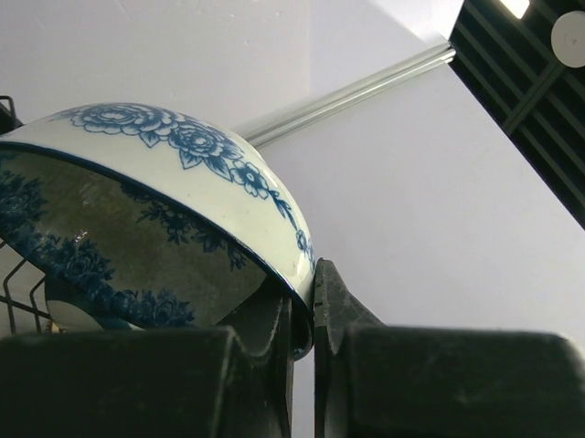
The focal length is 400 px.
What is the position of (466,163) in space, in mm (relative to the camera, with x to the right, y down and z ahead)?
(357, -113, 794)

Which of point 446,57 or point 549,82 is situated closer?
point 446,57

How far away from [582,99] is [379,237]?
160.9 centimetres

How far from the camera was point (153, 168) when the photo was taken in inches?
3.64

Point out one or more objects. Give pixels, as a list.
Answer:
- floral blue-and-white bowl (150, 201)

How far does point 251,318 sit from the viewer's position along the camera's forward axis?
8.8cm

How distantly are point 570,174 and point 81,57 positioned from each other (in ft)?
7.480

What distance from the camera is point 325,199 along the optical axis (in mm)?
782

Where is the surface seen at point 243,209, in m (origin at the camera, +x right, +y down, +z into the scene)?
(-0.012, -0.002, 0.100)

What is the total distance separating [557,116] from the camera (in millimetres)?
1924

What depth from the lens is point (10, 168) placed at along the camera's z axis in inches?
5.22

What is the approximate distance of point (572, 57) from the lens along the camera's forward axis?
1600mm

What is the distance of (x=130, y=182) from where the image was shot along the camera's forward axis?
0.089 meters

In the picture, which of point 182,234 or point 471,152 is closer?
point 182,234

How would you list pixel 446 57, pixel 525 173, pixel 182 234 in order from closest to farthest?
pixel 182 234
pixel 525 173
pixel 446 57

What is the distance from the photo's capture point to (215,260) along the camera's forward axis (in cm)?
17.9

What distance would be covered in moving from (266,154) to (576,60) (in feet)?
5.107

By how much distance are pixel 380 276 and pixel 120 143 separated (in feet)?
2.219
